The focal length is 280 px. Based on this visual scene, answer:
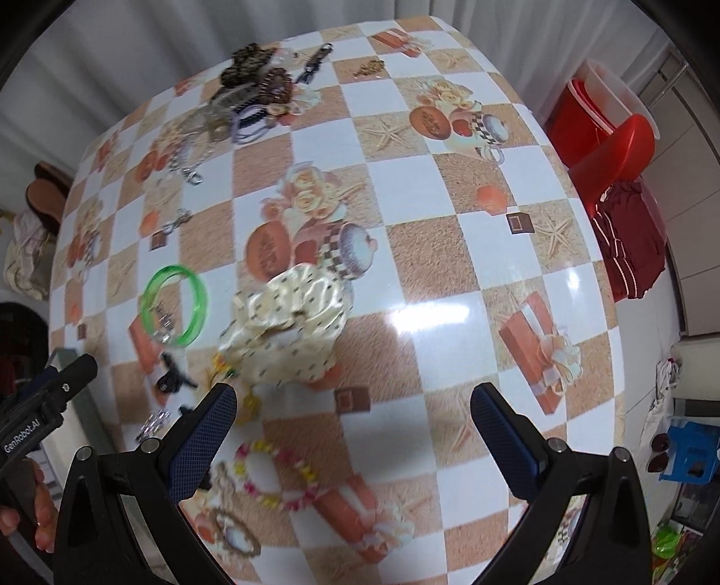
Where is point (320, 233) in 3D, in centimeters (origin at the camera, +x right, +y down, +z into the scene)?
(-3.2, -4.8, 22.0)

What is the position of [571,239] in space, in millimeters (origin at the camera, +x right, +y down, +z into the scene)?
(199, -53, 202)

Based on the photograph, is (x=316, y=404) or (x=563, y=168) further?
(x=563, y=168)

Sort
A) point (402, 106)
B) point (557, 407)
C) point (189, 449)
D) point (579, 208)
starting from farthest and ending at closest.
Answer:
point (402, 106), point (579, 208), point (557, 407), point (189, 449)

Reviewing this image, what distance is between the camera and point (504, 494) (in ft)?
0.552

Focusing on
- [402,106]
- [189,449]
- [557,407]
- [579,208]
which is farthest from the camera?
[402,106]

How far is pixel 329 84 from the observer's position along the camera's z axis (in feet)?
0.853

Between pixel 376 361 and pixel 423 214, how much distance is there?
12.4 cm

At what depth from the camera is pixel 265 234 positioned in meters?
0.223

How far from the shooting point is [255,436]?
0.625 ft

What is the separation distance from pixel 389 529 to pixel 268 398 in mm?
154

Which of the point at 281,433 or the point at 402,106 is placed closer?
the point at 281,433

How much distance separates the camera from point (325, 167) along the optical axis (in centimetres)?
23.3

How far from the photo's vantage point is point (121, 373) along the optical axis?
0.205 m

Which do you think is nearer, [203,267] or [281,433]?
[281,433]

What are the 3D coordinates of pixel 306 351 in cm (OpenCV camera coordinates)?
(-3.4, 3.7, 16.9)

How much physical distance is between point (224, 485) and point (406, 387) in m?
0.186

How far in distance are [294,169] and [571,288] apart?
0.275 meters

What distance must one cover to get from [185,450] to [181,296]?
195 mm

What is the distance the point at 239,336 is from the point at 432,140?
0.240 m

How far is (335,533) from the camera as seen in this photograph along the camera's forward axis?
0.556 feet

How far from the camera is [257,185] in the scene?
0.234 m

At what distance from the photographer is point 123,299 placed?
0.221 meters
